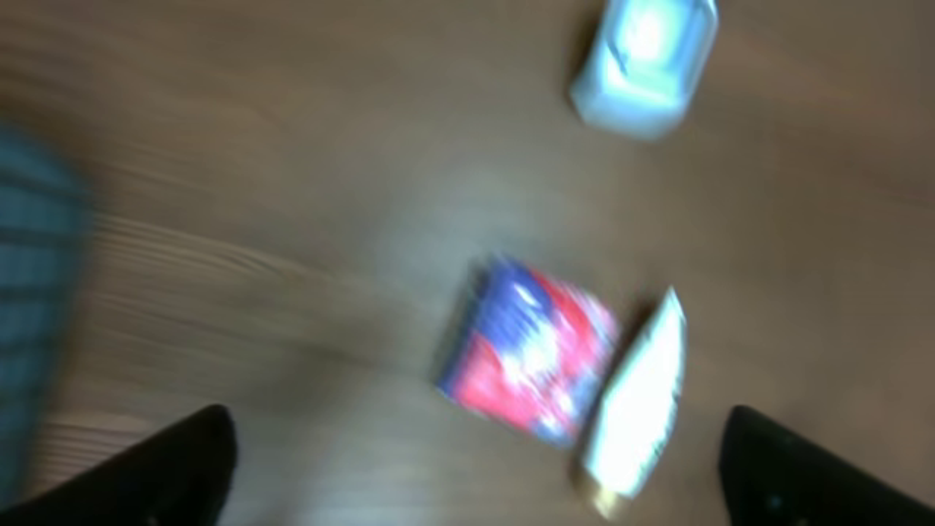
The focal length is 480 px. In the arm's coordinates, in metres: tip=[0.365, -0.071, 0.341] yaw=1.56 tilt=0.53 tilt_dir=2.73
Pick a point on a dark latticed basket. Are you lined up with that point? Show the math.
Dark latticed basket: pixel (44, 197)
Spot straight below the gripper: (383, 311)
Offset right in the picture ≈ -0.241 m
Offset up in the picture ≈ 0.085 m
Picture right, in the arm's axes = (cos(yaw), sin(yaw)) = (cos(1.56), sin(1.56)) = (0.011, 1.000)
Picture up, in the arm's axes = (-sin(yaw), cos(yaw)) = (-1.000, 0.011)
Move = offset right × picture right + offset up × picture up = -0.241 × (0.011, 1.000) + 0.085 × (-1.000, 0.011) = (-0.088, -0.240) m
Goal = tip + move = (0.365, -0.071) + (-0.088, -0.240) = (0.277, -0.311) m
Length of the move = √((-0.088)² + (-0.240)²) = 0.256 m
Lined up (within 0.02 m)? 0.256 ≥ 0.02, so no
